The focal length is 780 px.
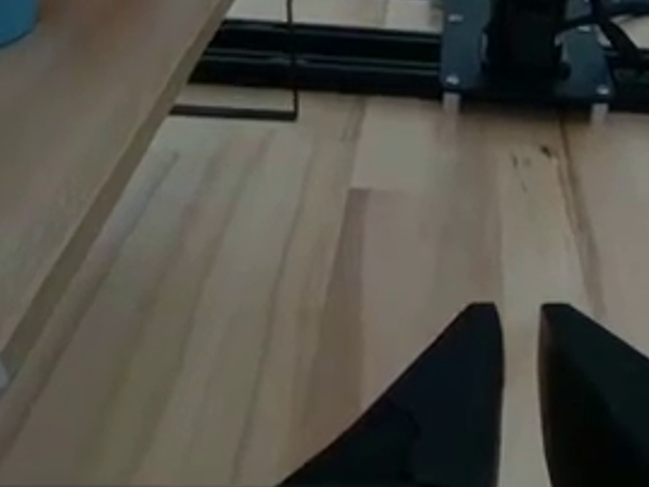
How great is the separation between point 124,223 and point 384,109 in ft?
0.643

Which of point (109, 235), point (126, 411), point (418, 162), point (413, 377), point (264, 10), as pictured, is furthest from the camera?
point (264, 10)

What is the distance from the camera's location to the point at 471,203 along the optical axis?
1.534 feet

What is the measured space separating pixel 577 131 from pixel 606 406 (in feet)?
1.607

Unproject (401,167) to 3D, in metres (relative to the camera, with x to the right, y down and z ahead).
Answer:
(0.051, -0.049, 0.501)

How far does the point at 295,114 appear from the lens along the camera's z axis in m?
0.556

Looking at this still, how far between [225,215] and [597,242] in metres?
0.216

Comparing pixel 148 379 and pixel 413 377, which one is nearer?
pixel 413 377

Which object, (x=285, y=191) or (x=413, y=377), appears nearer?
(x=413, y=377)

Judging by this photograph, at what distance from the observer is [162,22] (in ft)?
1.097

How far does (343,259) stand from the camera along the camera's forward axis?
43.4cm

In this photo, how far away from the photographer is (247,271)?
1.415 feet

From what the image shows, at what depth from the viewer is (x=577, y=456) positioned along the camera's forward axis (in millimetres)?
83

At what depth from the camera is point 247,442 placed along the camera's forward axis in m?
0.344

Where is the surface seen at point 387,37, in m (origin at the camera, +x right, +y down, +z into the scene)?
(0.050, -0.160, 0.602)

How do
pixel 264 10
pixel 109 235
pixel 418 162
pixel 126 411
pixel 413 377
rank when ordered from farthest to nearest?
pixel 264 10, pixel 418 162, pixel 109 235, pixel 126 411, pixel 413 377

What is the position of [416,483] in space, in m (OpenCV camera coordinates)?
(0.007, 0.018, 0.061)

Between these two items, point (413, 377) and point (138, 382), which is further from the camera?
point (138, 382)

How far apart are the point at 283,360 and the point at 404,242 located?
0.345 ft

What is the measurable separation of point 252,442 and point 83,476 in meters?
0.067

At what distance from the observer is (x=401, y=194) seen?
0.478m

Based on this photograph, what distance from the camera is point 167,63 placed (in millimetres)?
306

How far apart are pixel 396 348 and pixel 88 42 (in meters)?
0.190
